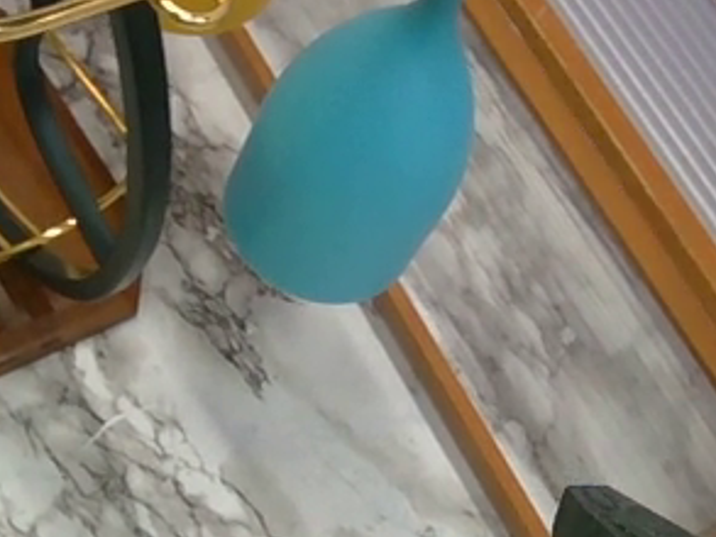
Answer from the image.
the surface at (96, 477) to the surface at (182, 445) dist - 4 centimetres.
the surface at (91, 198) to the surface at (516, 115) dist - 34 centimetres.
the surface at (436, 320) to the surface at (196, 447) dist - 15 centimetres.
distance from camera to the surface at (196, 447) - 43 centimetres.
farther object (the surface at (91, 198) | the surface at (436, 320)) - The surface at (436, 320).
shallower of the surface at (516, 115) and the surface at (182, 445) - The surface at (182, 445).
closer to viewer the surface at (96, 477) vs the surface at (595, 154) - The surface at (96, 477).
